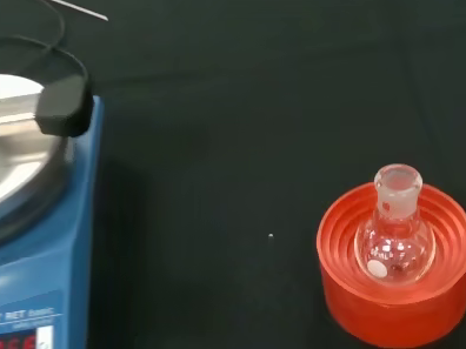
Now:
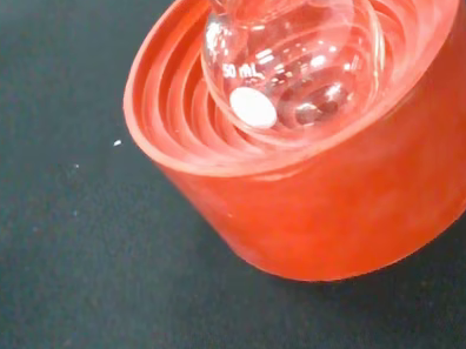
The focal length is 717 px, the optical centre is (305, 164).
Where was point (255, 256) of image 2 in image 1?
[349, 326]
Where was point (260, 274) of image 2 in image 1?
[346, 333]
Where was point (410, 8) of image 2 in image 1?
[449, 243]
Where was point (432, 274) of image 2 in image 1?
out of view
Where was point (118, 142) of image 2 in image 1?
[271, 234]
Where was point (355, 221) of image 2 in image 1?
[405, 329]
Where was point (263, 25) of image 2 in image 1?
[392, 238]
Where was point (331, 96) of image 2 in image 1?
[409, 274]
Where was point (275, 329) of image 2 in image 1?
out of view
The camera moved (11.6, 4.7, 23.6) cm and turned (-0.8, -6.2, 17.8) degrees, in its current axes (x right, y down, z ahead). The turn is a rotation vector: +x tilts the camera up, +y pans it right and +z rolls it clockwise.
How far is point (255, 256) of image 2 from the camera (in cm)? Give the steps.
Match in image 1: (349, 326)
Lens distortion: small
With the camera's turn undone = (349, 326) rotated by (0.8, 6.2, -17.8) degrees = (473, 285)
Disparity in x = 473 - 255 = 218 px
Pixels from centre = 473 - 305 = 168 px
Depth = (focal length · move right - pixels from centre · move ahead) / disparity = (717 · 11.6 - 168 · 23.6) / 218 = (8317.2 - 3964.8) / 218 = 4352.4 / 218 = 20.0 cm
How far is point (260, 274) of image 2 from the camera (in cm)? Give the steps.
Match in image 1: (346, 333)
Lens distortion: small
With the camera's turn undone = (346, 333) rotated by (0.8, 6.2, -17.8) degrees = (472, 292)
Disparity in x = 472 - 260 = 212 px
Pixels from centre = 472 - 305 = 167 px
Depth = (focal length · move right - pixels from centre · move ahead) / disparity = (717 · 11.6 - 167 · 23.6) / 212 = (8317.2 - 3941.2) / 212 = 4376 / 212 = 20.6 cm
